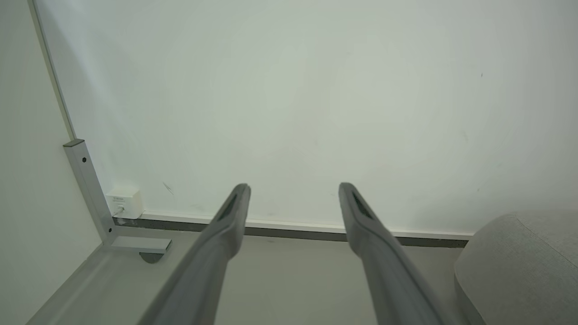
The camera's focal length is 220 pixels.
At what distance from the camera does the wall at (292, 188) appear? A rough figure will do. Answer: 72 cm
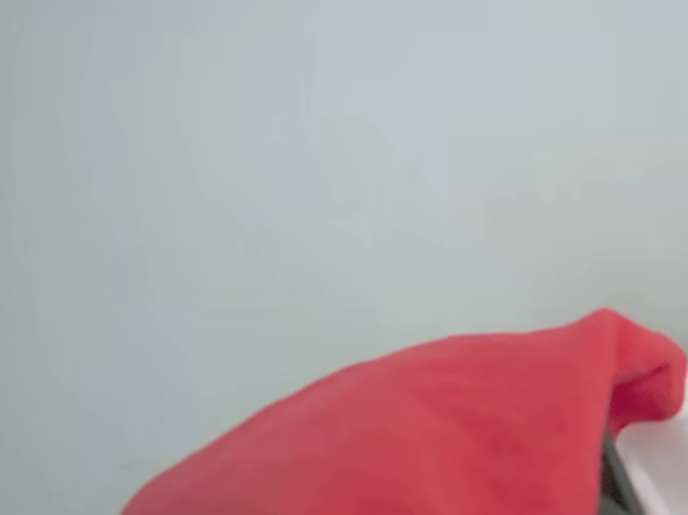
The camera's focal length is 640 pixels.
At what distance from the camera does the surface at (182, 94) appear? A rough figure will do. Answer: 53 cm
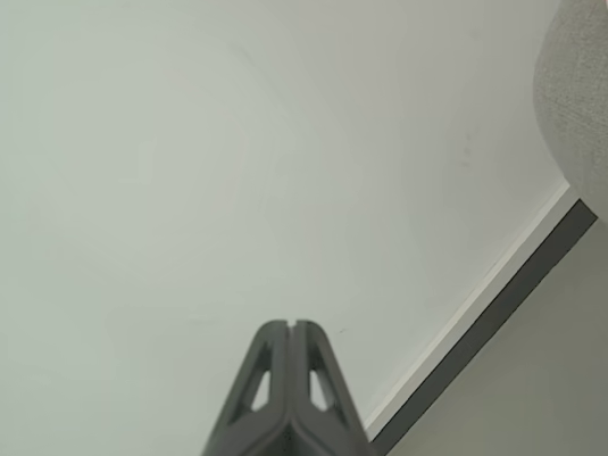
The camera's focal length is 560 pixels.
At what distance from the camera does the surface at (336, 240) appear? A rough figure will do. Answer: 71 cm
